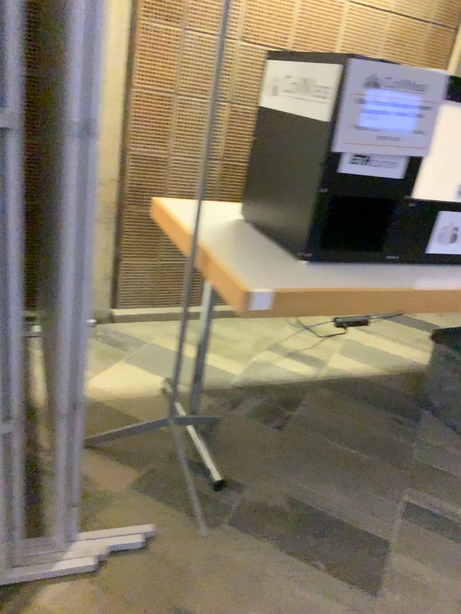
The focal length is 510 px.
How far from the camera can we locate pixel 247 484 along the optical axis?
1635 mm

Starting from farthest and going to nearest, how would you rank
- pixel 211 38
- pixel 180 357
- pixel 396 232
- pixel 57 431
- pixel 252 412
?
pixel 211 38, pixel 252 412, pixel 180 357, pixel 396 232, pixel 57 431

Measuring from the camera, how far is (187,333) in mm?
2387

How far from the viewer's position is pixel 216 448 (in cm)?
177

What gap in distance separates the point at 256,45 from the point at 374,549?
2.01 metres

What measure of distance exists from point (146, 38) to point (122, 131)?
1.24 ft

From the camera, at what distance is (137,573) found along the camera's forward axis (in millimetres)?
1282

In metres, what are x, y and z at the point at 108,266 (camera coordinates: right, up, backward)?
(-0.56, 0.16, -2.38)

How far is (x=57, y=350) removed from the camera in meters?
1.10

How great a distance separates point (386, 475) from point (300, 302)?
2.97 ft

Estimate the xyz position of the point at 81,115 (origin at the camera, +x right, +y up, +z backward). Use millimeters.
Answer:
(-252, 316, -872)

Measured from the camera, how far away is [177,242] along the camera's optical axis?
1.47 m

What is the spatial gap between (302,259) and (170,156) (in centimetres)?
114

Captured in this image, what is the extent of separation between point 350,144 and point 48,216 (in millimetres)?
1070

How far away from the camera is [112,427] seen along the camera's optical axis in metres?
1.75

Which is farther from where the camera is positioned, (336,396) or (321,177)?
(336,396)

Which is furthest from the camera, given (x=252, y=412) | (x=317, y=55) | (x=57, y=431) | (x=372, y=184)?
(x=252, y=412)

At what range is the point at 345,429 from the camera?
1994 millimetres

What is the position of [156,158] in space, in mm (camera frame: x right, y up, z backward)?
(-330, 637, -2295)

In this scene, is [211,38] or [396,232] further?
[211,38]

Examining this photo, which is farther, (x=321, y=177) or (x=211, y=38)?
(x=211, y=38)

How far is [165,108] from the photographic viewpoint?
221cm

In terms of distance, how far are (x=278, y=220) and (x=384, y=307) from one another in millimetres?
379
